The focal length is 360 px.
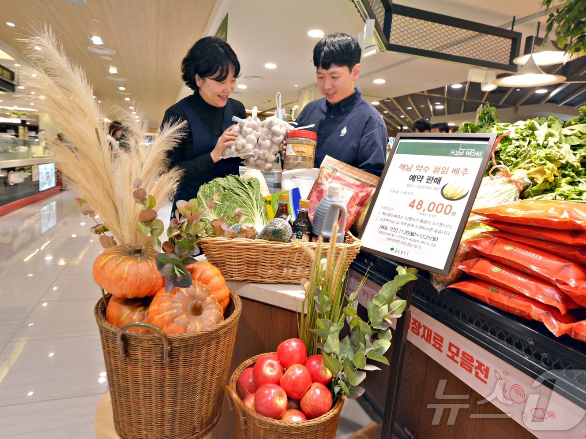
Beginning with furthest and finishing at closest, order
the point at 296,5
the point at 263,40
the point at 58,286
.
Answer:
the point at 263,40
the point at 296,5
the point at 58,286

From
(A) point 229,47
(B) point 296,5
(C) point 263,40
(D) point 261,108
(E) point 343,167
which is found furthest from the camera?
(D) point 261,108

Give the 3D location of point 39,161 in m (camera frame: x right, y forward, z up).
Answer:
(-5.89, 8.30, 1.34)

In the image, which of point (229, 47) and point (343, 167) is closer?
point (343, 167)

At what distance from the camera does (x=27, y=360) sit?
7.13 feet

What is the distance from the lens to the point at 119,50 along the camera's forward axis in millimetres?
8216

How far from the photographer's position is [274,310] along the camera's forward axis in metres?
1.24

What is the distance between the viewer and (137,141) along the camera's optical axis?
1.03 m

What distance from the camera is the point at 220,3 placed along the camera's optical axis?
17.1ft

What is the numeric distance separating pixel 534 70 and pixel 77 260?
194 inches

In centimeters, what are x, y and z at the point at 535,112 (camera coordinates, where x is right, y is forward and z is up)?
(730, 1072, 322)

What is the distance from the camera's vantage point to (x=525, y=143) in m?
1.28

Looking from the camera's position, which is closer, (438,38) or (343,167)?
(343,167)

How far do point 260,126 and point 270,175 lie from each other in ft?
0.75

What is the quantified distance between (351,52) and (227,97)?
0.75 m

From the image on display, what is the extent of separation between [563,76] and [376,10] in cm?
190

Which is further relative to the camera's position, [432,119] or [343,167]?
[432,119]

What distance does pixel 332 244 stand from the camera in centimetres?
87

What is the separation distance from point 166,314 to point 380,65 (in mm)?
6734

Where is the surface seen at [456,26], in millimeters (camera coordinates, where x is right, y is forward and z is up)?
(1485, 3246, 1763)

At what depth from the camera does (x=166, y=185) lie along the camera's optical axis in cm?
106

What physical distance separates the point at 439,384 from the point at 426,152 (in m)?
0.73

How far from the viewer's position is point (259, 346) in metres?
1.32
